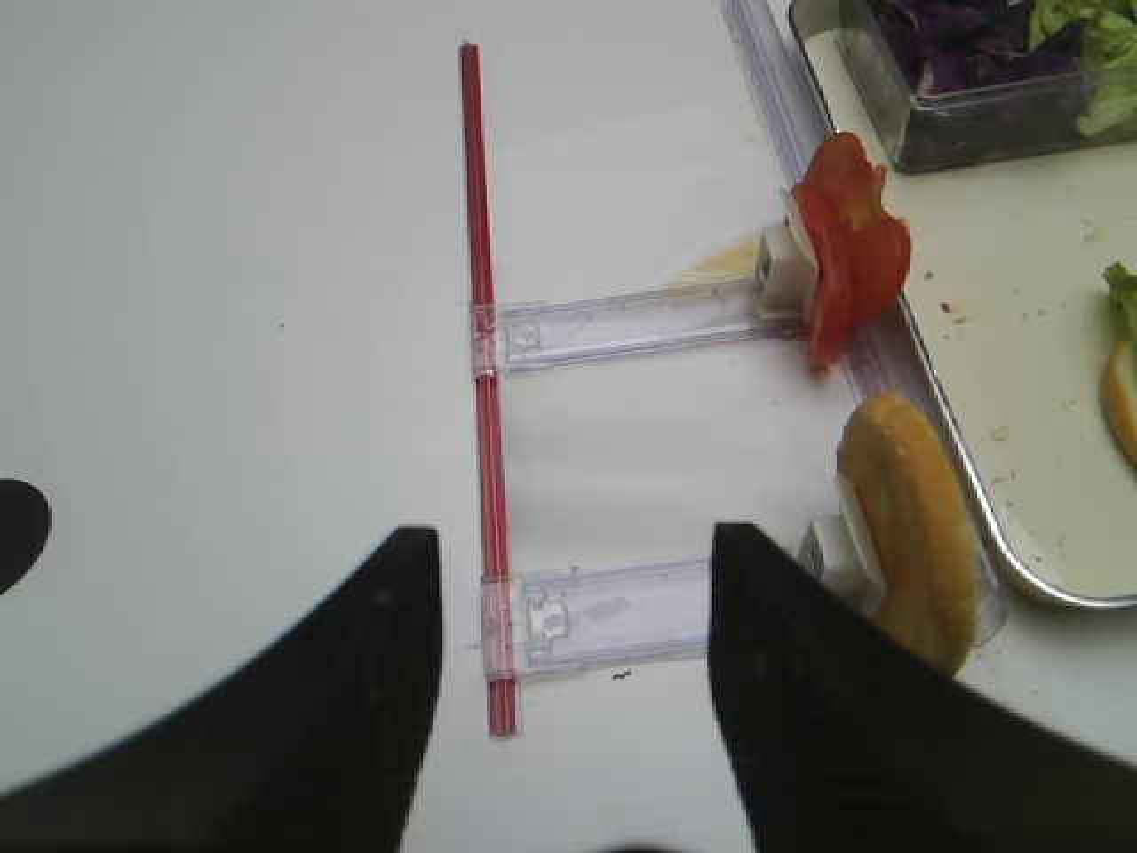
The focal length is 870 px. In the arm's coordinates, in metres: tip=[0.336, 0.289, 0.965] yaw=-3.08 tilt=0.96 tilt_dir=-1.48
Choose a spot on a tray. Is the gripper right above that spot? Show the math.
Tray: at (1013, 382)
Going straight down, the gripper lands at: (600, 811)
Gap right in the picture ~ 0.178 m
Gap up in the picture ~ 0.159 m
Picture right, in the arm's axes = (cos(yaw), sin(yaw)) = (cos(-3.08), sin(-3.08)) = (-0.998, -0.062)
Picture up, in the arm's axes = (-sin(yaw), cos(yaw)) = (0.062, -0.998)
Move = gap right * picture right + gap up * picture up = 0.178 * (-0.998, -0.062) + 0.159 * (0.062, -0.998) = (-0.168, -0.170) m
Target = tip + move = (0.336, 0.289) + (-0.168, -0.170) = (0.168, 0.119) m
Distance to move = sqrt((-0.168)**2 + (-0.170)**2) = 0.239 m
Lined up (within 0.02 m)? 0.239 >= 0.02, so no
